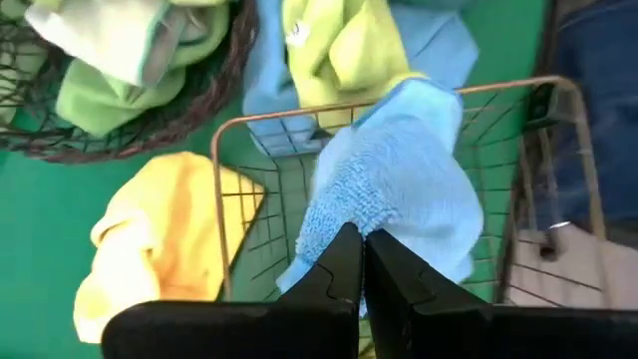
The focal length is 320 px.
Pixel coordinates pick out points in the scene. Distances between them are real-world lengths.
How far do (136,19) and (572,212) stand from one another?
482 millimetres

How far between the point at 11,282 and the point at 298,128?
40.1 cm

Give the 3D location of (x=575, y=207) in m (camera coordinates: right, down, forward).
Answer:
(0.277, 0.028, 0.349)

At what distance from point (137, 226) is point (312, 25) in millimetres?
239

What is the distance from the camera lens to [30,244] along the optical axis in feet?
1.28

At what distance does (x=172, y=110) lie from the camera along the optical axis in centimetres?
37.9

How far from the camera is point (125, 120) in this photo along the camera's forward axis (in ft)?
1.16

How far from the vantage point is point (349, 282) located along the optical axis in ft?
0.21

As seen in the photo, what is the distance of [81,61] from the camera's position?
352mm

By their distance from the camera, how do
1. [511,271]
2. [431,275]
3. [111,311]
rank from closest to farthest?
[431,275] → [111,311] → [511,271]

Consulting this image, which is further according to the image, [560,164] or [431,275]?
[560,164]

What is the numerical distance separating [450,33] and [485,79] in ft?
0.21

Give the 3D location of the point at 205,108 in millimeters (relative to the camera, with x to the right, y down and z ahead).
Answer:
(-99, -63, 275)

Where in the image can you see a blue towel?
(399, 170)

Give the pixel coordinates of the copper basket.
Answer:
[235, 128]

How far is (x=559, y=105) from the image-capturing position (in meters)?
0.30

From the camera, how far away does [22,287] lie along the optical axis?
0.39 m

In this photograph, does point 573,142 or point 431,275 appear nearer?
point 431,275

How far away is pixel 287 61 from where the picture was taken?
0.993 ft
